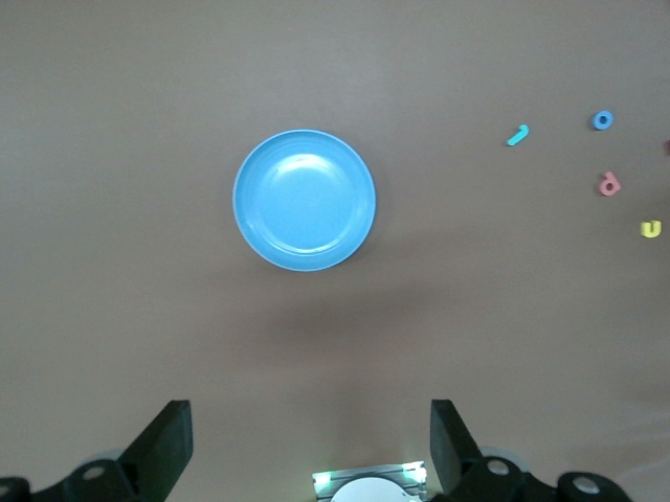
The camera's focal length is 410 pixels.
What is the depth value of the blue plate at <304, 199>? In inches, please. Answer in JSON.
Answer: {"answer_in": 22.9}
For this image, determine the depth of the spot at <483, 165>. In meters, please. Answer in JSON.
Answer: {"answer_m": 0.579}
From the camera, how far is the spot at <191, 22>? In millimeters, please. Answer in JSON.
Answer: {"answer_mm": 530}
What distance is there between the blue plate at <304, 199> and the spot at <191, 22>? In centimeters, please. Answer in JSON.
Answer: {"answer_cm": 27.4}
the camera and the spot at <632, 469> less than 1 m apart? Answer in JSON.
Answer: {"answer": true}
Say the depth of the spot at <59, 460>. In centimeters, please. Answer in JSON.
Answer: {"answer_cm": 68.5}
